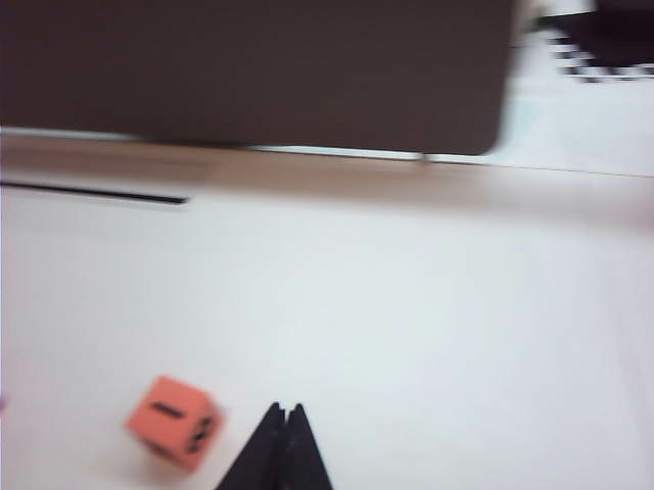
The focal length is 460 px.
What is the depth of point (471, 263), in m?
0.530
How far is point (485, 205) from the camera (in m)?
0.599
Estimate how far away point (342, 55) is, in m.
0.570
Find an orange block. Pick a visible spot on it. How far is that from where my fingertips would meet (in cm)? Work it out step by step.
Where the fingertips would meet: at (289, 424), depth ≈ 9.6 cm
Orange block: at (174, 421), depth ≈ 36.9 cm
Forward = object depth - fingertip depth = 36.9 - 9.6 = 27.3 cm
Right of the fingertips ≈ -11.6 cm
Down from the fingertips ≈ 10.3 cm
Distance = sqrt(forward^2 + right^2 + down^2) = sqrt(27.3^2 + (-11.6)^2 + 10.3^2) = 31.4 cm
